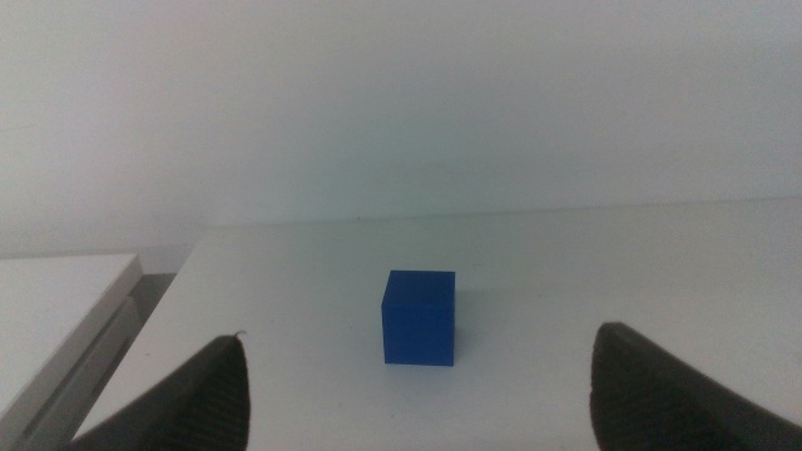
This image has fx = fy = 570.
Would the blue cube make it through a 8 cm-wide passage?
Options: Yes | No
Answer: Yes
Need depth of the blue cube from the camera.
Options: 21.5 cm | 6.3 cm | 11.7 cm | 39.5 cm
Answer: 39.5 cm
